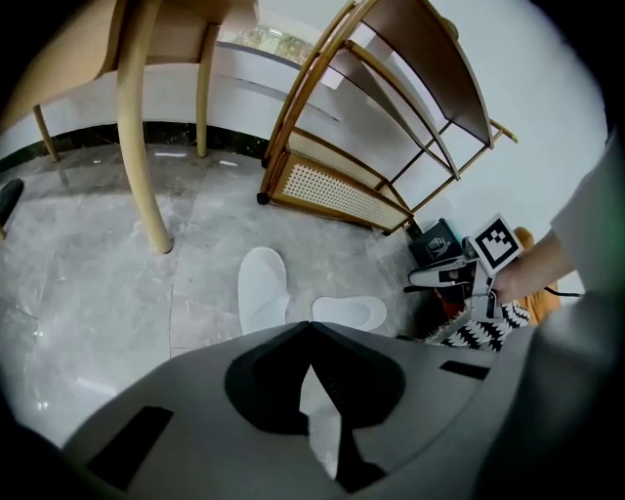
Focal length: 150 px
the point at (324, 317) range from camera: 340mm.
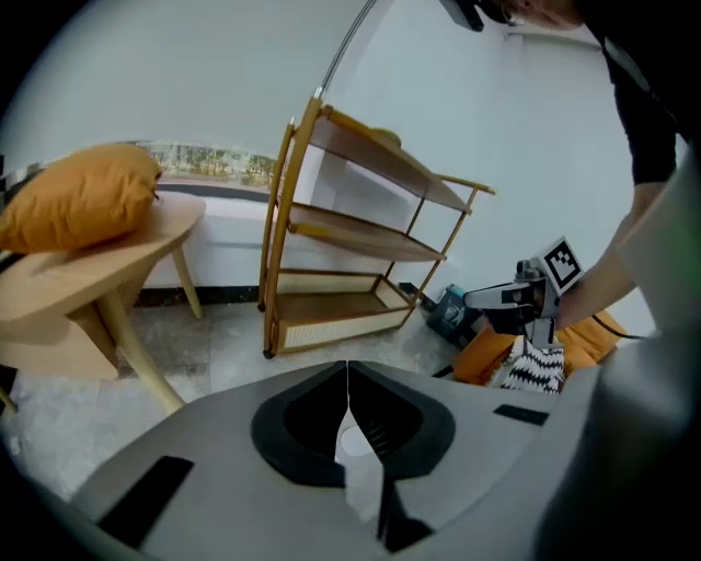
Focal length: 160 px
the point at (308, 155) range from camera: 523mm.
